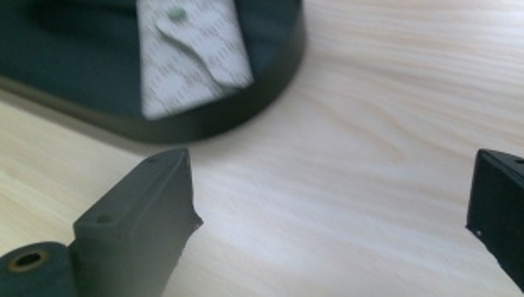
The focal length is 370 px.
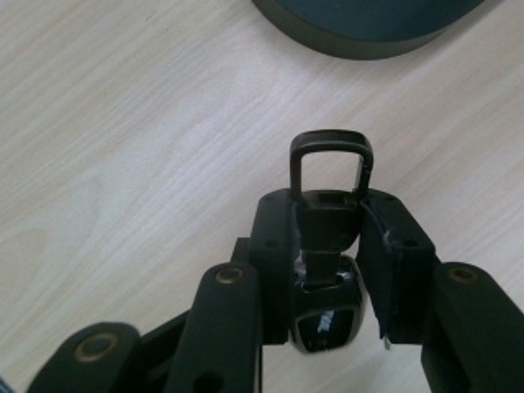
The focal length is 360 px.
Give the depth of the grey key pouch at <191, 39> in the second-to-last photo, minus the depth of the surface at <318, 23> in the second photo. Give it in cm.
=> 5.0 centimeters
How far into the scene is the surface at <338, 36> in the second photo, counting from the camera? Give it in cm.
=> 16.7 centimeters
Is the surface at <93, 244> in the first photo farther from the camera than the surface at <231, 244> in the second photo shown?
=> no
